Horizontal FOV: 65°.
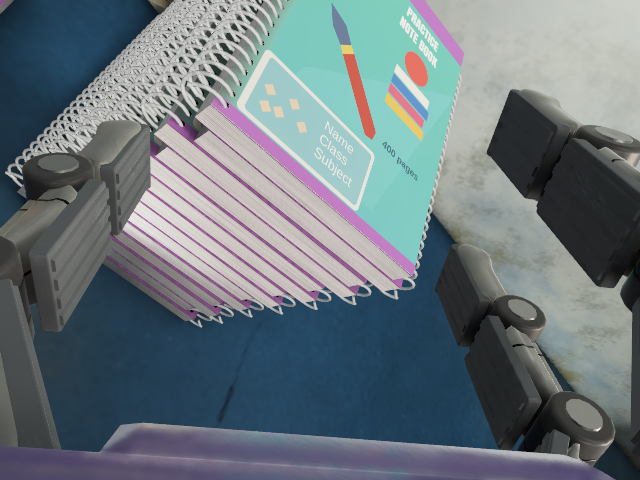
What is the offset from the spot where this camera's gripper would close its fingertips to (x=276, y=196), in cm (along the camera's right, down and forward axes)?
(-2.8, -1.7, 19.3)

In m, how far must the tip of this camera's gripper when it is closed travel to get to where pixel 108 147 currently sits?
0.057

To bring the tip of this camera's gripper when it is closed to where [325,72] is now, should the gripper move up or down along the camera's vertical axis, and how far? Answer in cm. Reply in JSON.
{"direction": "up", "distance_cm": 10.7}

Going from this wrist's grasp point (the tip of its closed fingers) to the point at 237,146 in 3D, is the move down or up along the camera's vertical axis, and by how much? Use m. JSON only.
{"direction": "up", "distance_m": 0.045}

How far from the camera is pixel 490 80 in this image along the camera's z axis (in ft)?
2.225

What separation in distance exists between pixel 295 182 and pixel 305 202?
0.067 ft

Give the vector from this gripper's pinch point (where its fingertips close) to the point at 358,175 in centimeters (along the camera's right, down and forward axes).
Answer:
(2.9, -3.3, 21.0)

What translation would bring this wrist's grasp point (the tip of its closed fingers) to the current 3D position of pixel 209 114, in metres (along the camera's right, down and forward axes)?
(-0.063, -0.060, 0.143)

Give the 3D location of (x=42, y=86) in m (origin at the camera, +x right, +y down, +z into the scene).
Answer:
(-0.275, -0.152, 0.494)

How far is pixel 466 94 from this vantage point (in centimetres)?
70.8

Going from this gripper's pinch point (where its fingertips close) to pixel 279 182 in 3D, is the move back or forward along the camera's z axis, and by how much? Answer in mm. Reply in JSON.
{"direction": "forward", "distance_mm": 179}

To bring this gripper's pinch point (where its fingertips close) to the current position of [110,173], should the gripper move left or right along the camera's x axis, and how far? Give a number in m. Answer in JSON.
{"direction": "left", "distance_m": 0.050}

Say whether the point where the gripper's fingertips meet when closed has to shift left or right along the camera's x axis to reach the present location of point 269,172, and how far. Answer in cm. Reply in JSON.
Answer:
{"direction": "left", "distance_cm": 3.1}

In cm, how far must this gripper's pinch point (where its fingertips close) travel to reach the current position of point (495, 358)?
6.7

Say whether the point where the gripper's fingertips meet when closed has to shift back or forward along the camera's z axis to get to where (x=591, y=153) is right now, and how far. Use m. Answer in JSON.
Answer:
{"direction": "back", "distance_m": 0.041}

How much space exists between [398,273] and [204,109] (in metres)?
0.185

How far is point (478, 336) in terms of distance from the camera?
0.144 meters

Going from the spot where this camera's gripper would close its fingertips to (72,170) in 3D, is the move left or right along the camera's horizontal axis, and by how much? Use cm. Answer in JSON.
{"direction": "left", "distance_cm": 5.5}

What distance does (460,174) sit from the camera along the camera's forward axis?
2.687 feet
